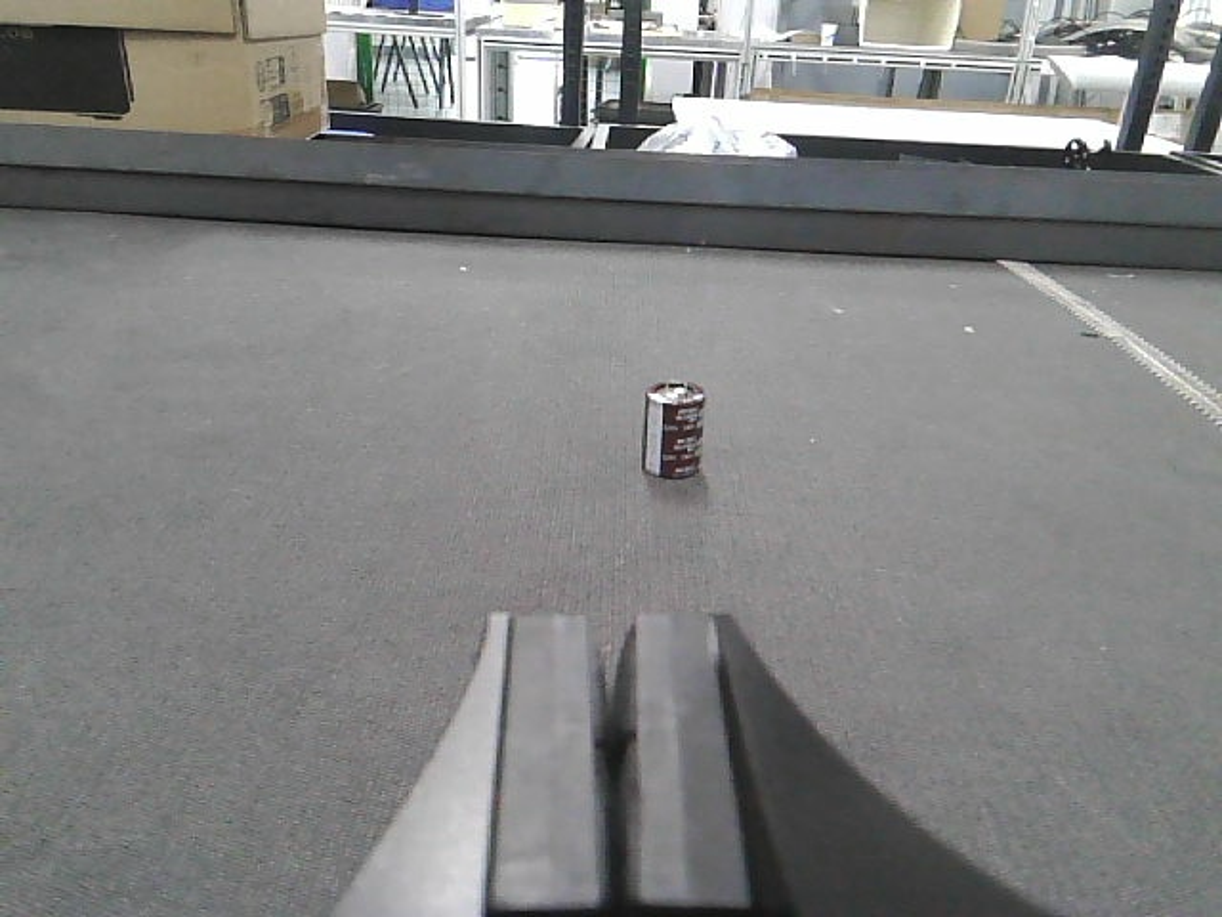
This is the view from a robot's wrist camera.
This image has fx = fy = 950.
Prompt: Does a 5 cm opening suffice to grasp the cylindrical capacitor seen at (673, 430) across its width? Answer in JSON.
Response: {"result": true}

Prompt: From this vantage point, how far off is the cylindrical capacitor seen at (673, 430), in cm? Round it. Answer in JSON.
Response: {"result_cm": 47}

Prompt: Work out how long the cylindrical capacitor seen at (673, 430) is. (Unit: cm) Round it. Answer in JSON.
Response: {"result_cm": 5}

